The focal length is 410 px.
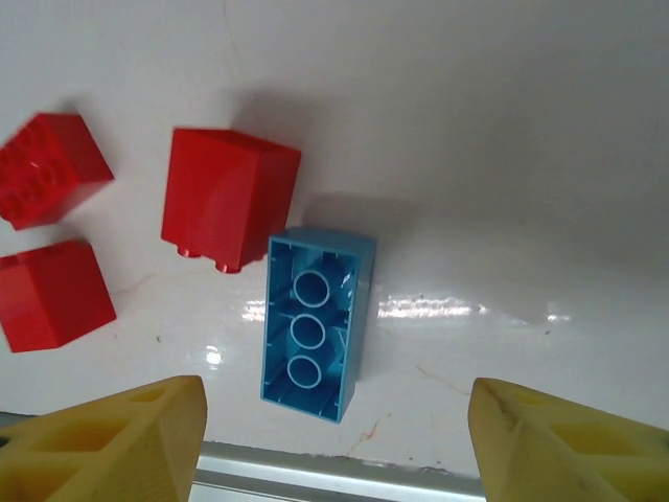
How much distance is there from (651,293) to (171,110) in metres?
0.18

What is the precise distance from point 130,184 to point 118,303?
0.06 m

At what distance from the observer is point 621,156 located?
0.385ft

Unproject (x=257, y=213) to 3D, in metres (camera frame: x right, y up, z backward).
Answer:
(-0.024, 0.012, -0.132)

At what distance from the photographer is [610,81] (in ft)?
0.37

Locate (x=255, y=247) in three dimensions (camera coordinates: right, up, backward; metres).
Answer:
(-0.026, 0.001, -0.138)

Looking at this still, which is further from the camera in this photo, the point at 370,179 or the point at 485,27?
the point at 370,179

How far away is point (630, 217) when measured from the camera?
12.0 centimetres

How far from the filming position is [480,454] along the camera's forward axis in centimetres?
8.9

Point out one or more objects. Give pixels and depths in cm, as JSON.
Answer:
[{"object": "upside-down blue lego", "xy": [314, 324], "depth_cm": 14.8}, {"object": "table", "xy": [470, 126], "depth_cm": 12.8}]

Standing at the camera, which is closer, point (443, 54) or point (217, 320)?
point (443, 54)

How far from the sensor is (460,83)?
0.13 m

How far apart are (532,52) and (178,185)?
11.4 centimetres

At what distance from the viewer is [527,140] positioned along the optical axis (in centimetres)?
12.4

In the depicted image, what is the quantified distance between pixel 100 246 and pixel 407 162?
147 millimetres

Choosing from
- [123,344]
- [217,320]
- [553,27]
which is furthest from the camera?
[123,344]

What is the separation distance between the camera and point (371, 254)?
0.466ft

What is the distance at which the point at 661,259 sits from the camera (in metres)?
0.12
